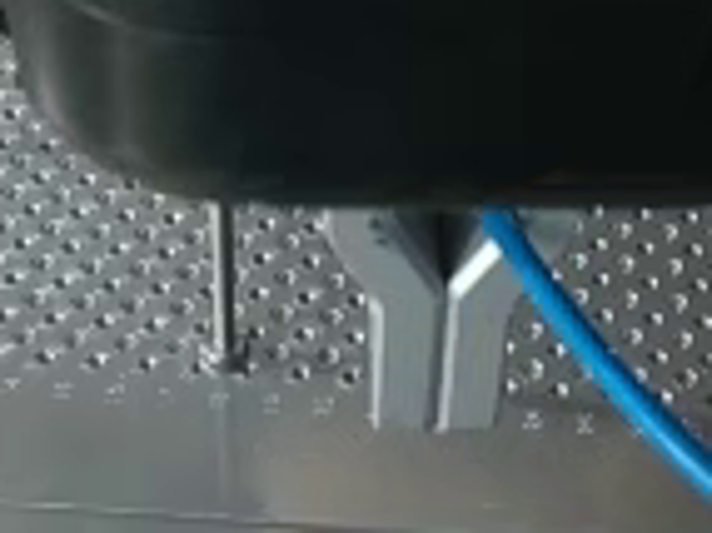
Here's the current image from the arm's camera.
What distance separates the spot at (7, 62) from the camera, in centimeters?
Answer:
70.9 cm
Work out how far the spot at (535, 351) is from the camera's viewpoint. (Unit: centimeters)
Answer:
59.9 cm
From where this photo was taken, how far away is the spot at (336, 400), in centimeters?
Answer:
57.8 cm
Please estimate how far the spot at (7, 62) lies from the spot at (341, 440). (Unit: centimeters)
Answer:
26.8 cm
